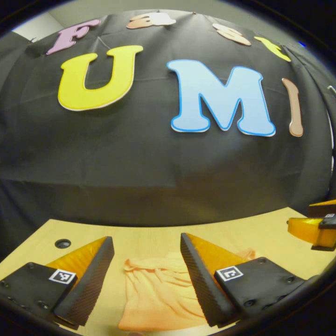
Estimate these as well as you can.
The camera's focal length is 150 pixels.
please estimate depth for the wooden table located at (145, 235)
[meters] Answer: approx. 0.433 meters
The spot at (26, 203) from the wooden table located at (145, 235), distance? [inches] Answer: approx. 22.5 inches
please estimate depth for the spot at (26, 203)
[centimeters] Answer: approx. 43.2 centimeters
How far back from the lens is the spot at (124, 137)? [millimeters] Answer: approx. 445 millimeters
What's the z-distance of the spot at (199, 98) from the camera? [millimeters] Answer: approx. 441 millimeters
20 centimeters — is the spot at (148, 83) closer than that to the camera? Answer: no
